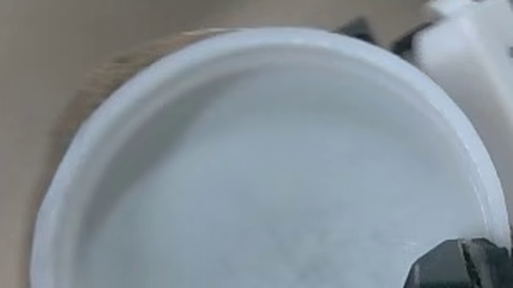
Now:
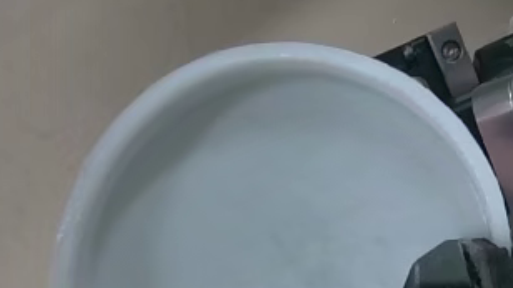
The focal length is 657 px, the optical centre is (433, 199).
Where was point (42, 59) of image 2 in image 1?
out of view
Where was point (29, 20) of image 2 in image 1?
out of view
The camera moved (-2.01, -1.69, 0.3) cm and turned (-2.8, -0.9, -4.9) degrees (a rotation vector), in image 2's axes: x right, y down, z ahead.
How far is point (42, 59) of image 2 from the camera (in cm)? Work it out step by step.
In image 1: out of view, so can't triangulate
Estimated depth ≈ 20.8 cm
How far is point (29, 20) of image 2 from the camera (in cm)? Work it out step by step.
In image 1: out of view, so can't triangulate
Estimated depth ≈ 20.6 cm
